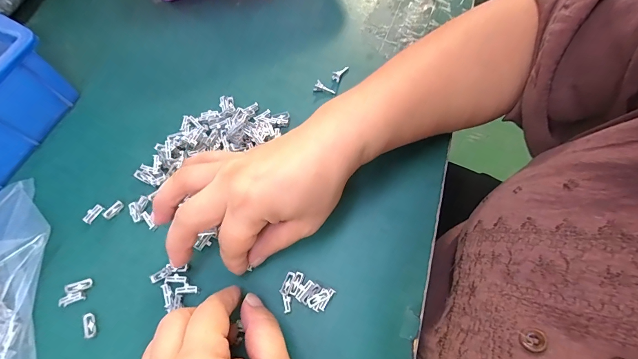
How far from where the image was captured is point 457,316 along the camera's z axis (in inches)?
8.55

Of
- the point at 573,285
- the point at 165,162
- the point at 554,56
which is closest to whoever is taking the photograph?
the point at 573,285

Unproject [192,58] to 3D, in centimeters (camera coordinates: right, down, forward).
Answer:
(-13.0, -12.5, 33.5)

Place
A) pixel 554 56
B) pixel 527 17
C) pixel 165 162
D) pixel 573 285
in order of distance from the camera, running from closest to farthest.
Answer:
1. pixel 573 285
2. pixel 554 56
3. pixel 527 17
4. pixel 165 162

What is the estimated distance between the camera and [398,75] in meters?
0.233

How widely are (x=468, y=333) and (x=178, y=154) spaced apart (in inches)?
10.13

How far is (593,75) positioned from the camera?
21.2 centimetres

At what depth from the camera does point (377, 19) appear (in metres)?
0.346

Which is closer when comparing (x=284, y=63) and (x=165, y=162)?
(x=165, y=162)

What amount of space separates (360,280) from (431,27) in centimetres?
26.5

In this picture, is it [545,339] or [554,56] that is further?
[554,56]

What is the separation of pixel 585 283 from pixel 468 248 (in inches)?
2.96

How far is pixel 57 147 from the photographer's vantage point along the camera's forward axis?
30.4 cm

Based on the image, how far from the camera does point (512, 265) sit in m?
0.198

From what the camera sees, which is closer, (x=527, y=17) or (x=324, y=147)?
(x=324, y=147)

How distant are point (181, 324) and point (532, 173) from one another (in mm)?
239

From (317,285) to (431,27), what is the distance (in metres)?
0.279

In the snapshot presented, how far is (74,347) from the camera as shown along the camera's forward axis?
233 mm

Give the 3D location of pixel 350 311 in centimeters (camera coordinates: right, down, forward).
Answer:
(2.2, 9.3, 23.0)

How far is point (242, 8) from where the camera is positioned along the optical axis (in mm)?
366

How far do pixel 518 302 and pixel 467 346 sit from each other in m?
0.040

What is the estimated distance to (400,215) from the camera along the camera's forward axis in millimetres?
258

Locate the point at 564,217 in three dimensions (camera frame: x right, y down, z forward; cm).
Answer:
(14.1, 2.2, 18.7)
